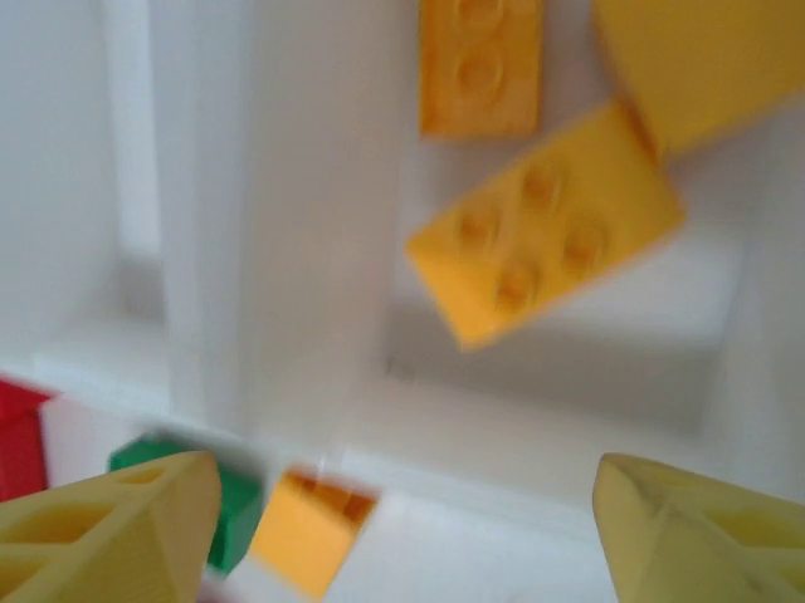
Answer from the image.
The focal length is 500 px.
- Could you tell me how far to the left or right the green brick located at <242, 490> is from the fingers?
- 0.067 m left.
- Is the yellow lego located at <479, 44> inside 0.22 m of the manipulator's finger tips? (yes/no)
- Yes.
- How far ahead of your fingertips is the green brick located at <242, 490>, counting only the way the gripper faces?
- Around 0.077 m.
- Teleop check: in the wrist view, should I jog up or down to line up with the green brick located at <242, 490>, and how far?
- 0.089 m down.
